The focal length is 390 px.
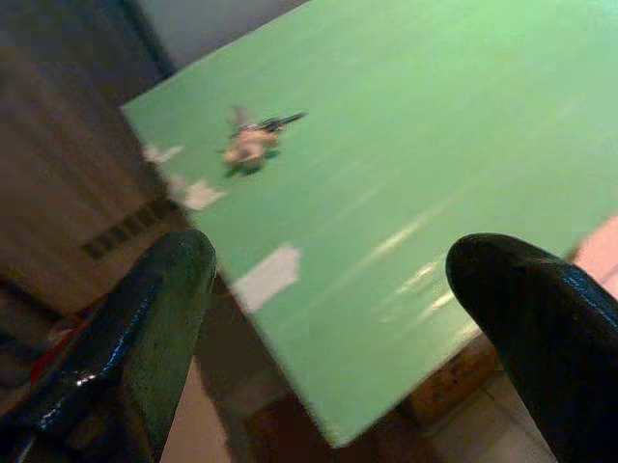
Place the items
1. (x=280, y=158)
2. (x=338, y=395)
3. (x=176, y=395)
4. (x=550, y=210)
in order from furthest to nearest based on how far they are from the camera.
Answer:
(x=280, y=158) → (x=550, y=210) → (x=338, y=395) → (x=176, y=395)

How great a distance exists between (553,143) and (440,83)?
13.4 centimetres

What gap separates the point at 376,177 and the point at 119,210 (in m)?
0.695

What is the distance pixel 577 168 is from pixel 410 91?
0.176 m

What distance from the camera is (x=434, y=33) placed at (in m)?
0.467

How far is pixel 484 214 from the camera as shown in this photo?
0.266m

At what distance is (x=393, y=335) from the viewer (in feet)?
0.745

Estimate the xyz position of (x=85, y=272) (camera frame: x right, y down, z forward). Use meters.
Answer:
(-0.493, 0.109, 0.859)

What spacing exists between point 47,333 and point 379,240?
2.988 ft

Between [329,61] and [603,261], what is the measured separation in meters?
0.373

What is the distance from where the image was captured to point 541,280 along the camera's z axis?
70mm

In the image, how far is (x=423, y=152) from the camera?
12.76 inches

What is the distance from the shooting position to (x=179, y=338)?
0.078m

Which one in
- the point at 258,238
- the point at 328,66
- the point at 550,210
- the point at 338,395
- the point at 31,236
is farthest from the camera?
the point at 31,236

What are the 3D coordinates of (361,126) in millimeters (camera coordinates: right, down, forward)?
(50, -92, 372)

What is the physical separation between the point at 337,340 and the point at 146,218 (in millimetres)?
747

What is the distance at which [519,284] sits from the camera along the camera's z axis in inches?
2.95

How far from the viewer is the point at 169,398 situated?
7.4cm

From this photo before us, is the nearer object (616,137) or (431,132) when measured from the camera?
(616,137)

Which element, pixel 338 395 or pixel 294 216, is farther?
pixel 294 216

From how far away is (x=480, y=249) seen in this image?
0.292 feet

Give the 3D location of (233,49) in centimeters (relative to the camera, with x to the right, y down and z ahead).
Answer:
(-11.6, -26.7, 60.0)

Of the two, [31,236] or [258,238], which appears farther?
[31,236]
